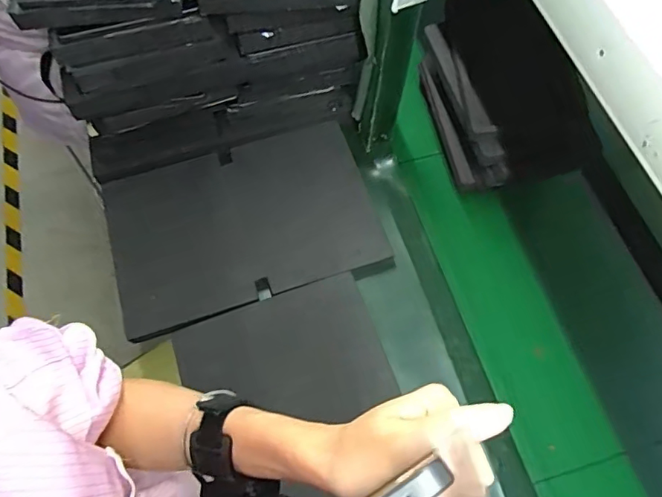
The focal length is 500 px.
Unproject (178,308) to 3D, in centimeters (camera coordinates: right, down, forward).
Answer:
(-21.9, 8.6, 71.7)

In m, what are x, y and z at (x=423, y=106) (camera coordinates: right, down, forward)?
(0.156, -0.239, 0.841)

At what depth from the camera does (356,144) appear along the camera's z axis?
0.85 meters

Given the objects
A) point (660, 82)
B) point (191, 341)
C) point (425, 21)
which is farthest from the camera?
point (425, 21)

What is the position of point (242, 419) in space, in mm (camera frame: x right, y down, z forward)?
(-58, 112, 330)

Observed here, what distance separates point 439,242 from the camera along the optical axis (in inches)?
32.90

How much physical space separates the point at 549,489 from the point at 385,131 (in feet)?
1.79

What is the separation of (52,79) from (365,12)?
2.598 ft

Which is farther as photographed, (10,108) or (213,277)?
(10,108)

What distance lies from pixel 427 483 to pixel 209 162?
73.0 centimetres

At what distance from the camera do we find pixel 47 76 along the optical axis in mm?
1081

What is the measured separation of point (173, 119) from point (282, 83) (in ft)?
0.57

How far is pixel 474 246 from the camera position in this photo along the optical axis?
815 millimetres

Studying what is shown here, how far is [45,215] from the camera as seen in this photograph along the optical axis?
186.8 centimetres

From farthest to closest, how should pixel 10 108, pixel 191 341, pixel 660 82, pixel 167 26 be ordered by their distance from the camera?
pixel 10 108 → pixel 191 341 → pixel 167 26 → pixel 660 82

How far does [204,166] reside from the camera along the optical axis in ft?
2.64

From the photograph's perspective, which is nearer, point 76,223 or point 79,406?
point 79,406

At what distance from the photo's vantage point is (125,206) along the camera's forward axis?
76.7cm

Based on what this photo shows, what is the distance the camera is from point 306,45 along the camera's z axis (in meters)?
0.68

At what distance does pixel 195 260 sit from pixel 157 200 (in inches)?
4.52

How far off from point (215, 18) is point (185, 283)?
1.191ft

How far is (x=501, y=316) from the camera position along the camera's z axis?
30.39 inches

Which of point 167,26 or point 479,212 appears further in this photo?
point 479,212
